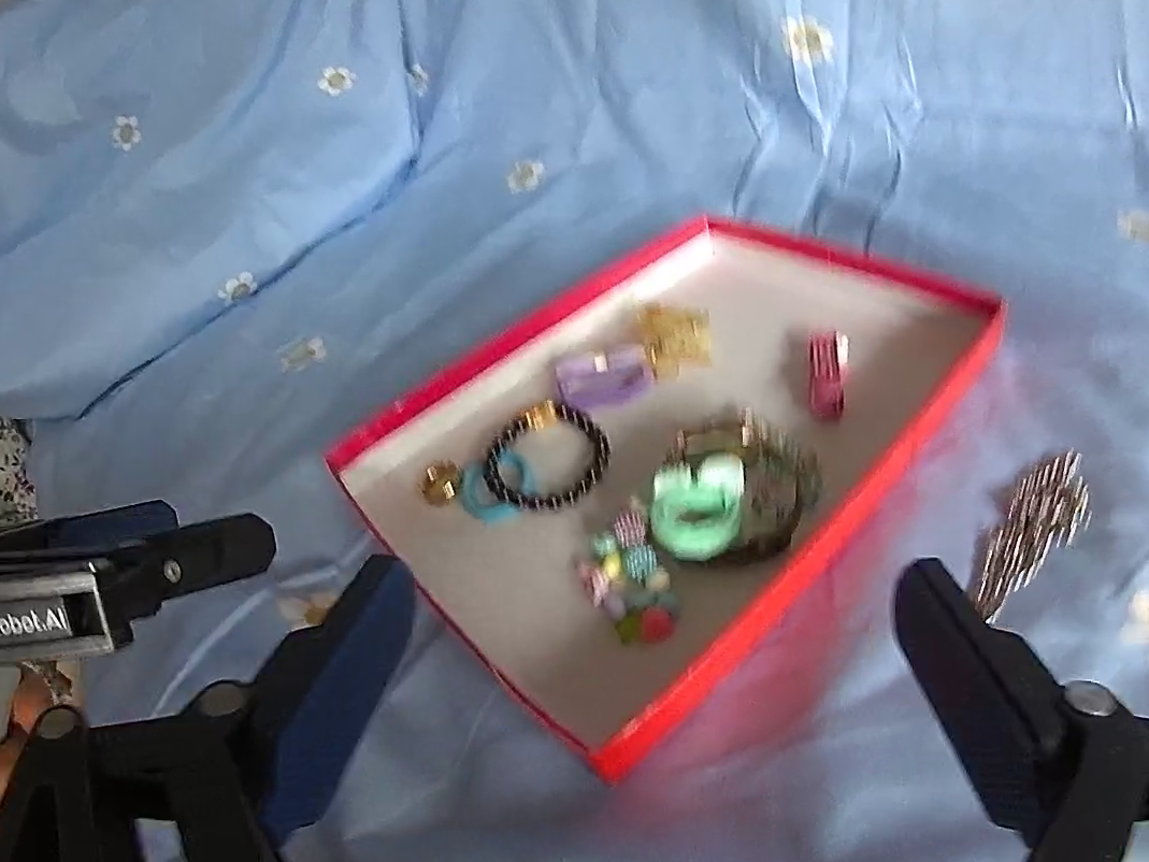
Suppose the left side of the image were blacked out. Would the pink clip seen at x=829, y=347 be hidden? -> no
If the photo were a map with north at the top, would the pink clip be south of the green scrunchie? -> no
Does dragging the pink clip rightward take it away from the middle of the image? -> yes
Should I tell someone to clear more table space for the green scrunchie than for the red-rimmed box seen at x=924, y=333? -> no
